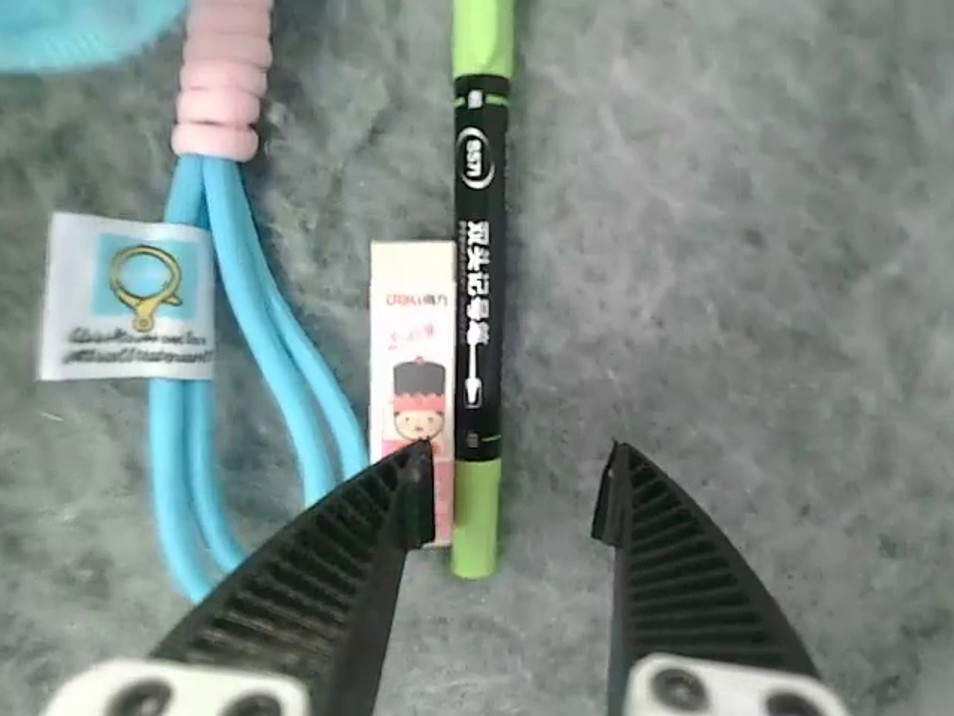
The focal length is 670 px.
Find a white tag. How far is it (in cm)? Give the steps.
Location: (127, 302)
Edges: (126, 221), (126, 376)
Size in the image = 376 - 221 = 155 px
True size: about 2.8 cm
Distance = focal length * true size / size in the image = 670 * 2.8 / 155 = 12.1 cm
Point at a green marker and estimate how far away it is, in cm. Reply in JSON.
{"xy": [482, 21], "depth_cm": 12.6}
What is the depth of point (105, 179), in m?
0.134
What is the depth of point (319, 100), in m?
0.134
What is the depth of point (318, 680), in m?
0.078
